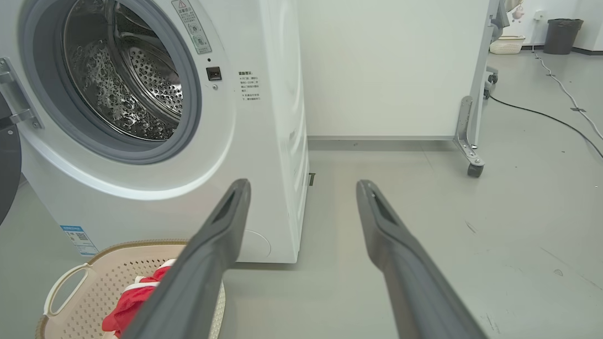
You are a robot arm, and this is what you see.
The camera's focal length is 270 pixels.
The surface at (488, 236) from the surface at (7, 314), distance? No need to be exact. approximately 117cm
Hey, which is nearer the camera, the surface at (315, 37) or the surface at (7, 314)? the surface at (7, 314)
How much more depth does the surface at (579, 82) have than the surface at (333, 186)? No need to be exact. approximately 74cm
Guess how far the surface at (495, 289) is from the lens. No need to be exact. approximately 58cm
Between the surface at (495, 289) and the surface at (317, 0), how far is it? No need to be exact. approximately 88cm
